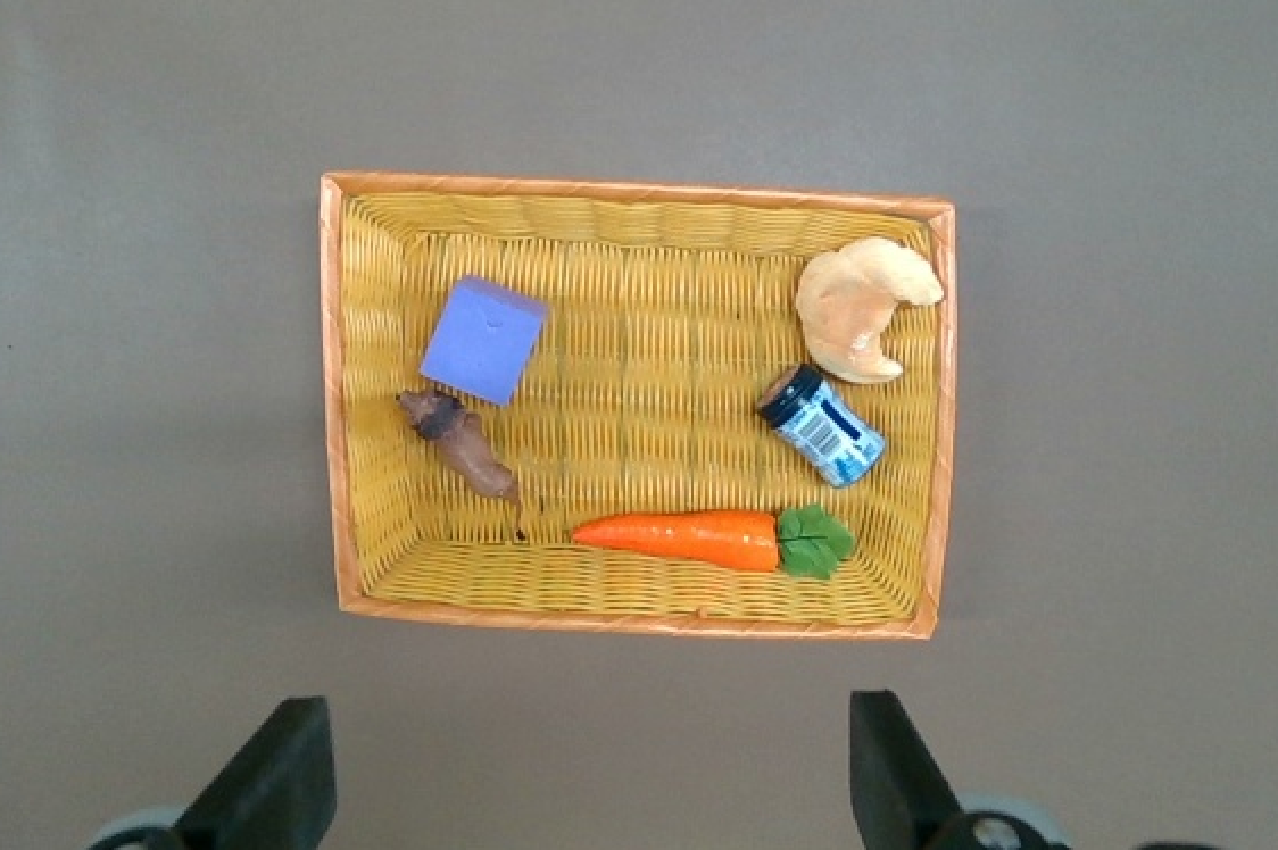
**If only a small patch of counter is free, is the yellow basket at (665,280) the worse one to put there rather than the purple cube at (490,326)?**
yes

**Does the yellow basket at (665,280) need a bigger clear spot on the shelf than the purple cube at (490,326) before the robot sets it down?**
yes

